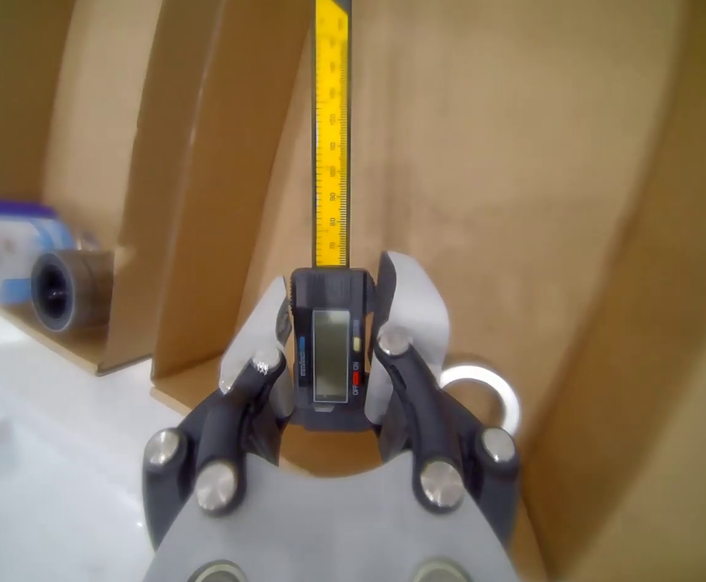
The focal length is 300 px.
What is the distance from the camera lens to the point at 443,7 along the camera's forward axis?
0.508 ft

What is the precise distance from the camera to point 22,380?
291 mm

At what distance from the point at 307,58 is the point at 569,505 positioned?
0.884 feet

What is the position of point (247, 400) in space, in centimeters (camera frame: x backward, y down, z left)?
(-7.6, 2.8, 2.8)

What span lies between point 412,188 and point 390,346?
0.12 meters

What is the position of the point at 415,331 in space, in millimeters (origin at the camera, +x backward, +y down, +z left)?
(-96, 13, -19)

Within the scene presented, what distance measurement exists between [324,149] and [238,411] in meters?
0.09

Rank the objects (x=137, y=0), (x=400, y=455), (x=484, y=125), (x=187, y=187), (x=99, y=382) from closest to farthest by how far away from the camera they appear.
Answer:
(x=400, y=455) → (x=187, y=187) → (x=484, y=125) → (x=137, y=0) → (x=99, y=382)

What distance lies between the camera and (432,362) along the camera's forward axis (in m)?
0.09

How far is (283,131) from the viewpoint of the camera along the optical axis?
0.604ft

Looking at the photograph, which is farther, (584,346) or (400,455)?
(584,346)

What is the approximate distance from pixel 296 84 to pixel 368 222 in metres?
0.10

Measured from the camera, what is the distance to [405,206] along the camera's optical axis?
0.570 feet

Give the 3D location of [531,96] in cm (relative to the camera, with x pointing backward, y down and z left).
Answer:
(-15.0, -10.0, -9.2)

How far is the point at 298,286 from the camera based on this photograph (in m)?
0.11

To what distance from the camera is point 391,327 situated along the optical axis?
0.09 m

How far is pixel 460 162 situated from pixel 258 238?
13.3cm

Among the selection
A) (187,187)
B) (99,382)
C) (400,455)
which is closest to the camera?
(400,455)

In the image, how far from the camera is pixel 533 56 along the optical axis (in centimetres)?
14.8

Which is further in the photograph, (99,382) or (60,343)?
(99,382)

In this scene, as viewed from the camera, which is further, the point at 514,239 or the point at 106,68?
the point at 106,68

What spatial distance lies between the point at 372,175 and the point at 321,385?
12.4 cm

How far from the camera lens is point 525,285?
0.530ft
